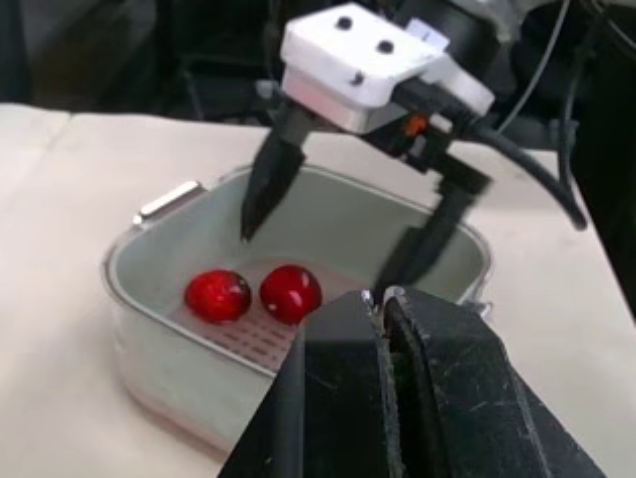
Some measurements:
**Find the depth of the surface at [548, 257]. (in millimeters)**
506

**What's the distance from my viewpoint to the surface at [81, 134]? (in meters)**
0.609

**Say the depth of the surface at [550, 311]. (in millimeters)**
460

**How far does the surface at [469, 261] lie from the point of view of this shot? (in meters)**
0.356

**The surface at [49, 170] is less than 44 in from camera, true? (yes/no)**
Yes.

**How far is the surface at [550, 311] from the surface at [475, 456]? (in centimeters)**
41.6

